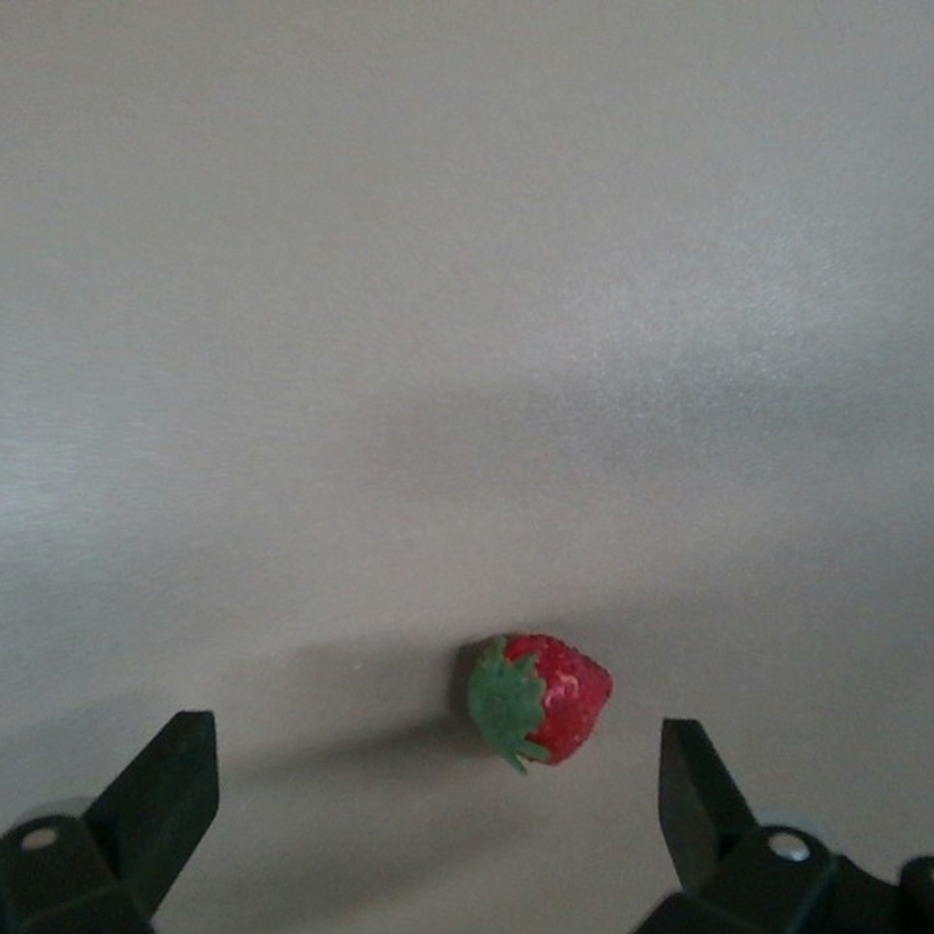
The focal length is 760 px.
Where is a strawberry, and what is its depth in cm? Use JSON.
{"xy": [539, 691], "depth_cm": 18.1}
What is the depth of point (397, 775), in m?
0.197
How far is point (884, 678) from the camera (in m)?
0.217
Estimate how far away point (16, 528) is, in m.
0.183
